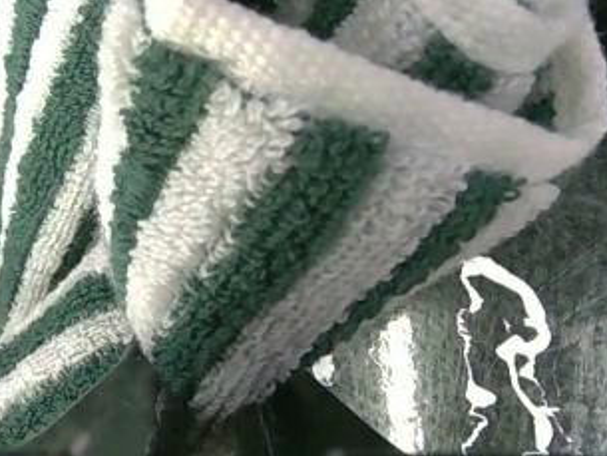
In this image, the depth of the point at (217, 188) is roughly 0.083 meters.
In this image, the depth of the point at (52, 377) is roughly 0.154 meters.
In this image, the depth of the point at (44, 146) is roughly 0.154 meters.
